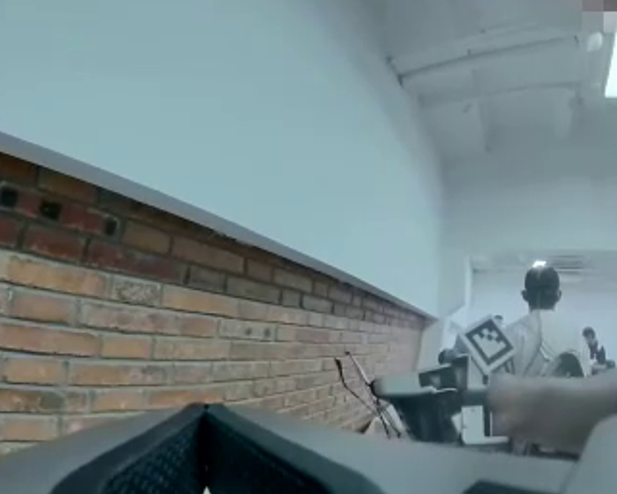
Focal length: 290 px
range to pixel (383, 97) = 153 cm
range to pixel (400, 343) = 221 cm
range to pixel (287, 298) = 96 cm
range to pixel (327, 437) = 8 cm
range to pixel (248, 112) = 61 cm
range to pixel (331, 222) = 91 cm
